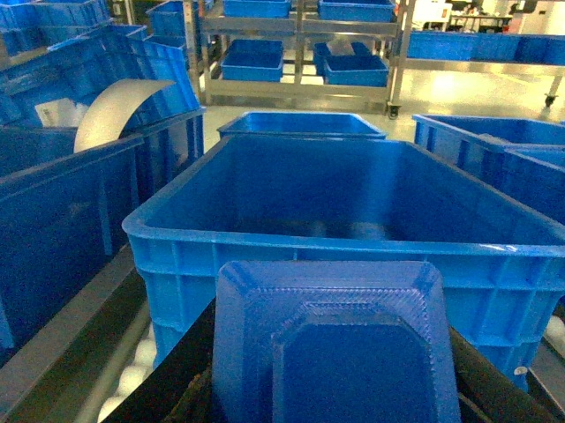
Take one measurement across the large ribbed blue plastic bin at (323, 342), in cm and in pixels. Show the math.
Physical size ≈ 4.3 cm
Opposite edges: (214, 342), (449, 342)
Apparent size = 449 - 214 = 235 px
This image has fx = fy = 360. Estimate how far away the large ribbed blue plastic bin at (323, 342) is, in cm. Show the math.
Depth = focal length · physical size / apparent size = 360 · 4.3 / 235 = 6.6 cm
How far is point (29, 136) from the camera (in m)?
0.60
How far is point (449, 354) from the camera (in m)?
0.06
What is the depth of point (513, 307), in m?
0.25
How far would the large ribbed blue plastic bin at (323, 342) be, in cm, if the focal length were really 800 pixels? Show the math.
Depth = focal length · physical size / apparent size = 800 · 4.3 / 235 = 14.6 cm
